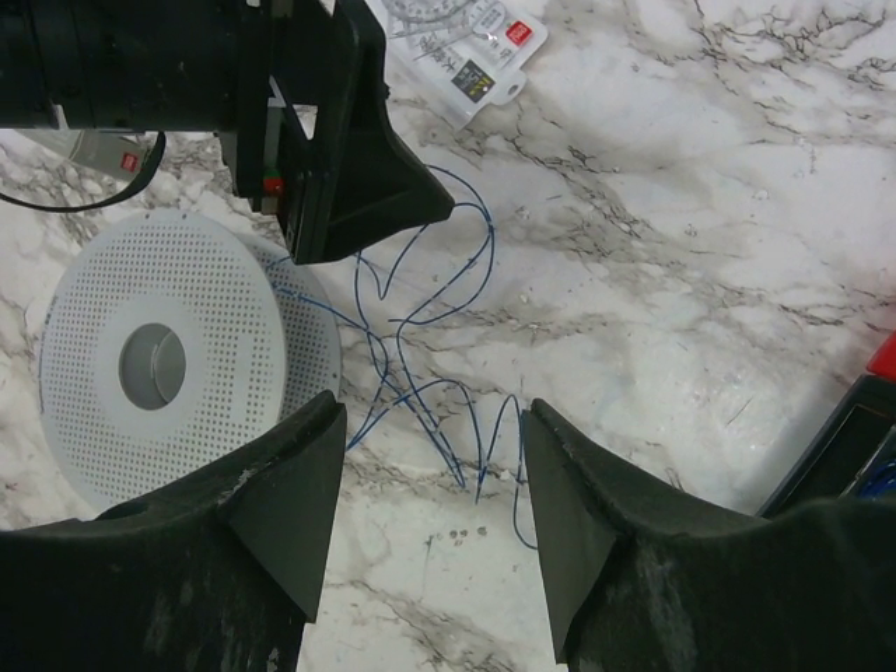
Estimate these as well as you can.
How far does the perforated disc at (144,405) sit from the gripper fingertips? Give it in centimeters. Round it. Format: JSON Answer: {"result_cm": 28}
